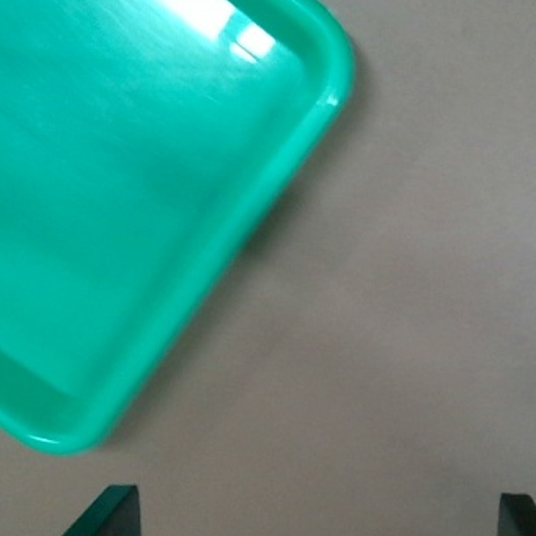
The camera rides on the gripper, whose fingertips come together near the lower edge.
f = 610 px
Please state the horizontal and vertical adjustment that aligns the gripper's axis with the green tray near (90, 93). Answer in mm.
115 to the left and 146 up
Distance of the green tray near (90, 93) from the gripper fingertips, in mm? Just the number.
227
